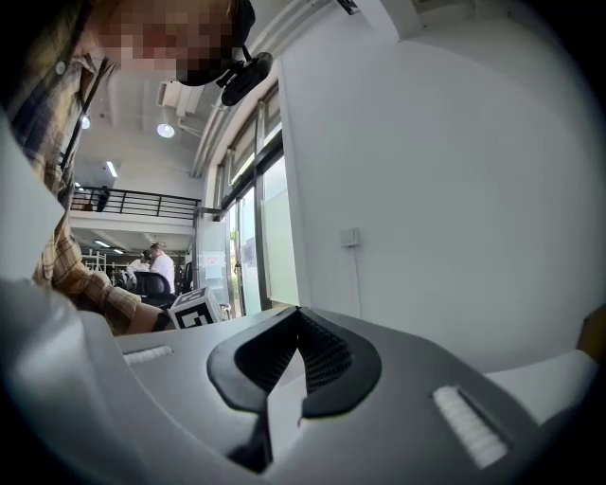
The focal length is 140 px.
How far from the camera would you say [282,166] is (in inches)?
65.73

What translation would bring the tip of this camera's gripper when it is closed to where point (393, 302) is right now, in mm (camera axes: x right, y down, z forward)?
(374, 196, 380)

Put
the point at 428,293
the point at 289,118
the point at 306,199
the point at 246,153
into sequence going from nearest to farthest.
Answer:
the point at 428,293
the point at 306,199
the point at 289,118
the point at 246,153

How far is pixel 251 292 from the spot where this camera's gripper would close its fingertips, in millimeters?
2188

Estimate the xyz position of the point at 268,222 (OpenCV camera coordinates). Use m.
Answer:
(-0.410, -0.224, 1.767)

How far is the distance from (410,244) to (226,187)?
12.153ft

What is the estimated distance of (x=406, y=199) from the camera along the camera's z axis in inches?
18.59

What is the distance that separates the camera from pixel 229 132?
2.891 m

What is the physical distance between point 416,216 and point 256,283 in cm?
194.6

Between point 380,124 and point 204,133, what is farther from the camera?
point 204,133

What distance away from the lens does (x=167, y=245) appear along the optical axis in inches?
168.86

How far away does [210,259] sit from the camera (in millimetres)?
2653

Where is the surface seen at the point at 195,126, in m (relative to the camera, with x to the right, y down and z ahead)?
(-3.098, -3.337, 2.972)

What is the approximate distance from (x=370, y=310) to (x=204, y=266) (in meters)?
2.988

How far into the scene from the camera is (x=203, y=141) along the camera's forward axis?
3.086 metres

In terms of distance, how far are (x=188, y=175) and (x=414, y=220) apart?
630.5 cm

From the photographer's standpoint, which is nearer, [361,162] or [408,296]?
[408,296]

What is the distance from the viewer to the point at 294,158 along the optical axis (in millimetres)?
929

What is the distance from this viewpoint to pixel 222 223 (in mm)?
2967

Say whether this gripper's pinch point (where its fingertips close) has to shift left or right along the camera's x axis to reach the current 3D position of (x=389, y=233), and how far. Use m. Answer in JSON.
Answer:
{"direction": "right", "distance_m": 0.361}

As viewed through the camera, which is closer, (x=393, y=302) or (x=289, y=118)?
(x=393, y=302)

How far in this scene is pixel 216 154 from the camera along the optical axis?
3.496 meters

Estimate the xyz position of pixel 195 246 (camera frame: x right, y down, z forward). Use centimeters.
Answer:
(-207.3, 13.4, 245.1)

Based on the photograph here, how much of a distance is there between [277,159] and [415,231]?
1803mm

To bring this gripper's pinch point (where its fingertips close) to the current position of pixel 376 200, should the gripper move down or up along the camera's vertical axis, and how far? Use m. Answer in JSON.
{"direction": "up", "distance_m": 0.222}

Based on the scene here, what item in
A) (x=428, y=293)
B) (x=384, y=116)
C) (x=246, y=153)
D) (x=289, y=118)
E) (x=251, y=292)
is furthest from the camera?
(x=246, y=153)

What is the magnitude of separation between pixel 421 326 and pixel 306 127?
1288 millimetres
